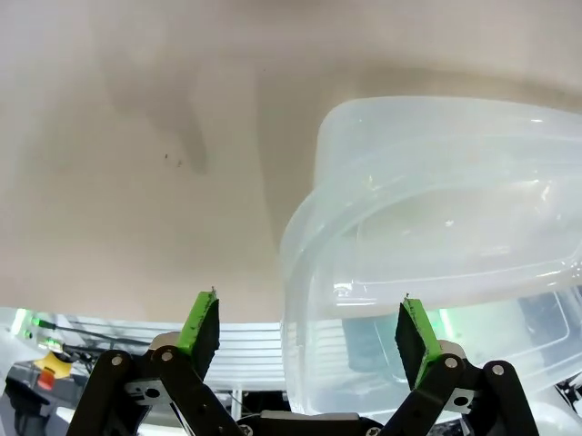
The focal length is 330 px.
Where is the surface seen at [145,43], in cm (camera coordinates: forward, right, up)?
(12.7, -6.7, 8.3)

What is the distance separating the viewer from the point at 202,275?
0.741ft

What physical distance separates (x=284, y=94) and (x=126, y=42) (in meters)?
0.081

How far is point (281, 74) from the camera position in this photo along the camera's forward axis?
142 mm

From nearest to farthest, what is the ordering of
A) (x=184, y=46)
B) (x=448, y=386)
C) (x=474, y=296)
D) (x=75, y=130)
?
(x=448, y=386)
(x=184, y=46)
(x=75, y=130)
(x=474, y=296)

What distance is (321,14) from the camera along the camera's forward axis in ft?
0.408

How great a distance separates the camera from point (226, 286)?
23.3 cm

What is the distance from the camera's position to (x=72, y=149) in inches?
6.22

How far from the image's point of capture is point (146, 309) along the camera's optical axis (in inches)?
9.86

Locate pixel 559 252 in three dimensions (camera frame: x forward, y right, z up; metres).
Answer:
(0.225, 0.241, -0.026)

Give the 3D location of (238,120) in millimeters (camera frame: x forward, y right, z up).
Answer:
(156, -26, 50)

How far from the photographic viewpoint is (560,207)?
7.78 inches

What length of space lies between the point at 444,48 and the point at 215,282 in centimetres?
20.7

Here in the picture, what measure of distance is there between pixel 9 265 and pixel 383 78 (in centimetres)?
32.4

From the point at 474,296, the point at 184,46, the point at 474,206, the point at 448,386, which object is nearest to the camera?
the point at 448,386

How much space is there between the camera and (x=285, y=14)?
0.125 m

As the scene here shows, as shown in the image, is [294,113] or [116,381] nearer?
[116,381]

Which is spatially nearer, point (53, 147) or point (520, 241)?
point (53, 147)

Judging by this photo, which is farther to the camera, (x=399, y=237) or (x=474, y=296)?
(x=474, y=296)

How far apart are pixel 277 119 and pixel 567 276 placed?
0.999ft

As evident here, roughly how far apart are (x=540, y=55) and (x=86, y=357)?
802 mm

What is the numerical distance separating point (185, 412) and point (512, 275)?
10.87 inches

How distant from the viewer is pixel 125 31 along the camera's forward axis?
122 mm
